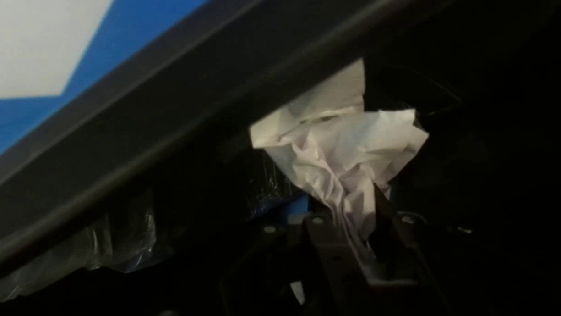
Can you tell me whether the point at (276, 30) or the crumpled paper at (351, 148) is closer to the camera? Answer: point at (276, 30)
Guess how far the point at (158, 247) is from the lens. I need it in cm. Digits only. Answer: 32.5
The point at (317, 305) is how far from the camera (cm)? Digits only. Answer: 8.2
depth of the point at (28, 274)
I need it in cm. Digits only. Answer: 21.7
Q: distance between the crumpled paper at (351, 148) and the point at (158, 247) (cm)? Digits only. Answer: 25.5
In three-dimensional space, how far apart are the point at (28, 274) and the point at (21, 76) (cm)? Digits only. Answer: 17.9
What's the straight distance from the point at (99, 22) over to the point at (100, 198) (cm)? Digits only. Answer: 4.6
